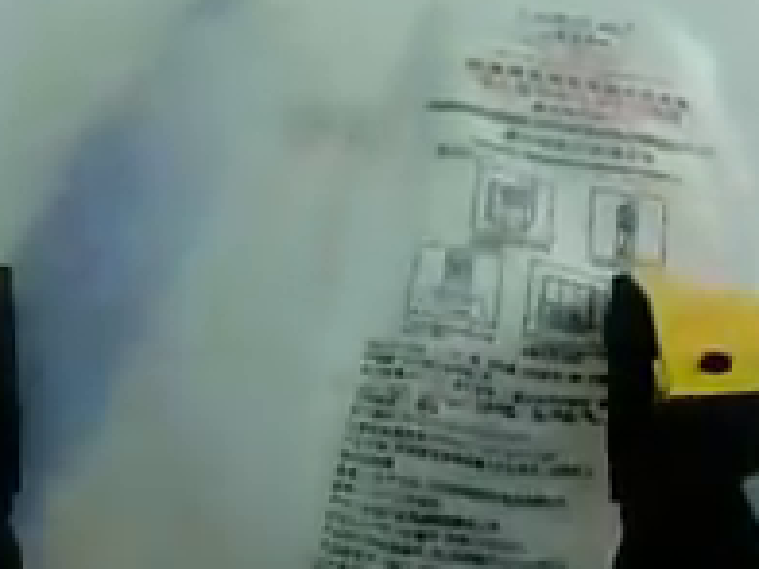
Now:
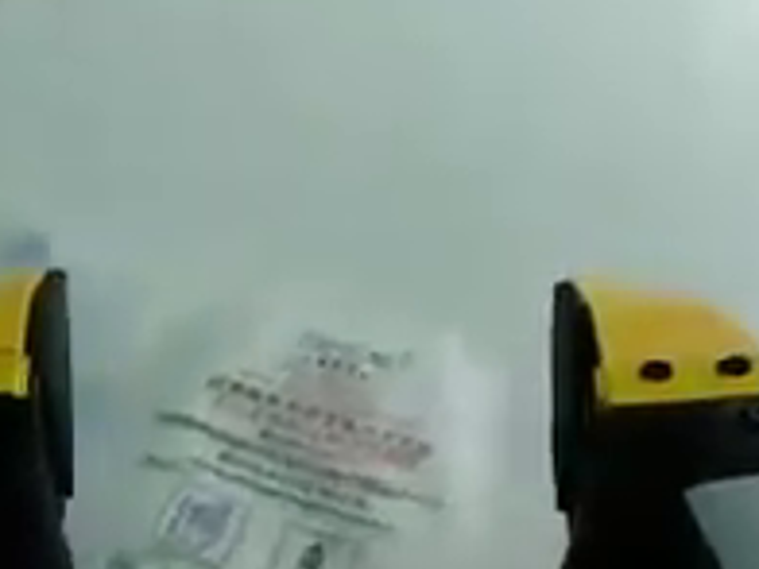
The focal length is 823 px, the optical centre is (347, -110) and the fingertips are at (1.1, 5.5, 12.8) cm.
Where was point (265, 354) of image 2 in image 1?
[508, 33]
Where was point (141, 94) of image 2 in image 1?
out of view
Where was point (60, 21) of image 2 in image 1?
out of view
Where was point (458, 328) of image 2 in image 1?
[665, 9]
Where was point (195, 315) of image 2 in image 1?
[427, 13]
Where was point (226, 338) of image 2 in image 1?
[464, 28]
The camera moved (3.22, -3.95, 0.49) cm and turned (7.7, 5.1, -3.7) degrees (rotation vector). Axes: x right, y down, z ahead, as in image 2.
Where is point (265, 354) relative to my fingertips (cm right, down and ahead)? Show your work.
In image 1: (508, 33)
Lens distortion: too large to triangulate
Depth by eye ≈ 16.5 cm
Right of the camera ≈ -1.9 cm
Down from the camera ≈ 10.6 cm
Offset = (right, down, depth) - fingertips = (-1.9, 10.6, 16.5) - (1.1, 5.5, 12.8) = (-3.0, 5.1, 3.7) cm
If I closed now, would that point be between the fingertips? no
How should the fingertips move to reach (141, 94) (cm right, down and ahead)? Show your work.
In image 1: out of view, so can't triangulate
Depth by eye ≈ 25.8 cm
Right of the camera ≈ -6.8 cm
Down from the camera ≈ 6.7 cm
Offset = (right, down, depth) - fingertips = (-6.8, 6.7, 25.8) - (1.1, 5.5, 12.8) = (-7.9, 1.2, 13.0) cm
If I closed now, would that point be between the fingertips? no
